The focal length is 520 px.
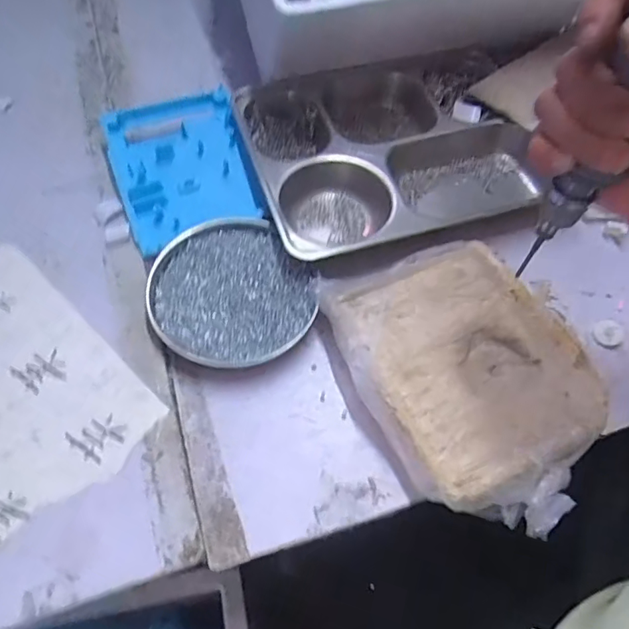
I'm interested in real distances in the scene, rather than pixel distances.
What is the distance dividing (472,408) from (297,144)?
0.31 meters

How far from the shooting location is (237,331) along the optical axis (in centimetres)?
42.1

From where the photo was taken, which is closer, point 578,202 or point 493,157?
point 578,202

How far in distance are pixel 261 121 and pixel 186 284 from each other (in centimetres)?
18.6

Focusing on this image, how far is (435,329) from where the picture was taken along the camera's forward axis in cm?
40.9

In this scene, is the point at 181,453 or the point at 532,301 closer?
the point at 181,453

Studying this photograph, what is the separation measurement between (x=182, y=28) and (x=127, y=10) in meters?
0.08

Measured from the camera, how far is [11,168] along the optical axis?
1.641 ft

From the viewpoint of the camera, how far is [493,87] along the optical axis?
53.3 cm

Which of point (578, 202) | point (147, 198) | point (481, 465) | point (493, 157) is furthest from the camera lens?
point (493, 157)

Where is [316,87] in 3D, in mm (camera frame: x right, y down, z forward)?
(2, -234, 541)

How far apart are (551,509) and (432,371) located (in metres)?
0.12

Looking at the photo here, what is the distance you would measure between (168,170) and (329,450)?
296 mm

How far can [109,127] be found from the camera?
491mm

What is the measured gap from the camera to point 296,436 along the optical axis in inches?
15.19

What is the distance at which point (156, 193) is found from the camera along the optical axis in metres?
0.48

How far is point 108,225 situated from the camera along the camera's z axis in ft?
1.52

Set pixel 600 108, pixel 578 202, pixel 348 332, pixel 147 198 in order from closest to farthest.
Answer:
pixel 600 108
pixel 578 202
pixel 348 332
pixel 147 198

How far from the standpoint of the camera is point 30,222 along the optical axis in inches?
18.65

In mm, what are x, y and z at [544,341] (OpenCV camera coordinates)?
(175, 20, 398)

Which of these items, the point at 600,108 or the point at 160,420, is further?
the point at 160,420

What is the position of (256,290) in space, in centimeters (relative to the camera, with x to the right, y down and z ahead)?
(-4.9, -2.0, 44.0)

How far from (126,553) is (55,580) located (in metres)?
0.04
